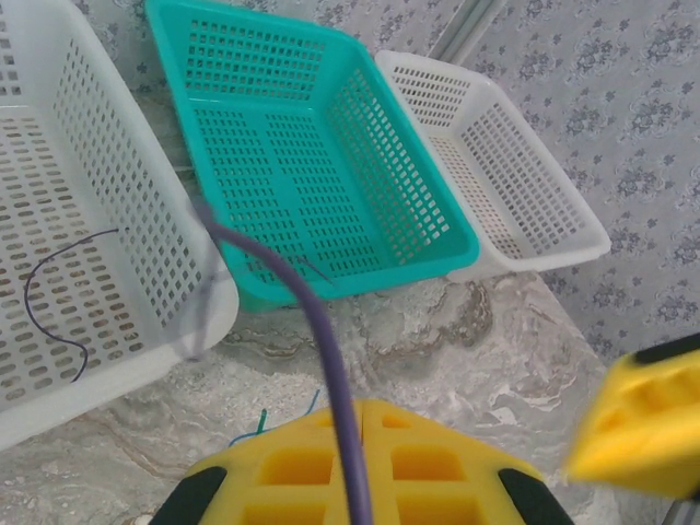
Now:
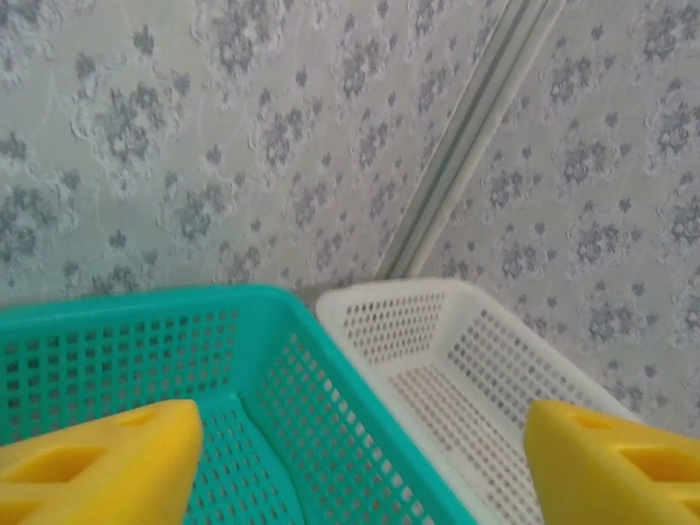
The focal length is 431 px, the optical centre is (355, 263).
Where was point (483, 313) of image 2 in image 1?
[496, 105]
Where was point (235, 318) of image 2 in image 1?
[322, 51]
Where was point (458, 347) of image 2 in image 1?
[470, 129]
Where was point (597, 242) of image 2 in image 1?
[594, 54]
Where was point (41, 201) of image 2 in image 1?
out of view
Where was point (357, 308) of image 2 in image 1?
[402, 70]
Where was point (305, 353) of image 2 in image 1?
[363, 82]
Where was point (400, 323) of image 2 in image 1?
[431, 96]
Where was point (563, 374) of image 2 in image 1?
[540, 158]
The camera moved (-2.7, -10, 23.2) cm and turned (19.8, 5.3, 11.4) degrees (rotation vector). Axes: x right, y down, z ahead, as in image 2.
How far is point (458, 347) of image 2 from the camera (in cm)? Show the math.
Same point in image 1: (470, 129)
Lens distortion: small
With the camera's turn undone = (470, 129) rotated by (-19.8, -5.3, -11.4) degrees = (411, 267)
Parallax in y = 267 − 347 = -80 px
Pixels from centre = 267 − 263 = 4 px
Depth = (focal length × move down − pixels from centre × move ahead) / parallax = (431 × (-10) − 4 × 23.2) / (-80) = (-4310 − 92.8) / (-80) = -4402.8 / (-80) = 55.0 cm
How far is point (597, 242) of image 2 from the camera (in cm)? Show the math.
Same point in image 1: (594, 54)
Lens distortion: small
With the camera's turn undone = (594, 54) rotated by (-19.8, -5.3, -11.4) degrees = (497, 189)
Parallax in x = 497 − 597 = -100 px
Pixels from centre = 497 − 355 = 142 px
Depth = (focal length × move right − pixels from centre × move ahead) / parallax = (431 × (-2.7) − 142 × 23.2) / (-100) = (-1163.7 − 3294.4) / (-100) = -4458.1 / (-100) = 44.6 cm
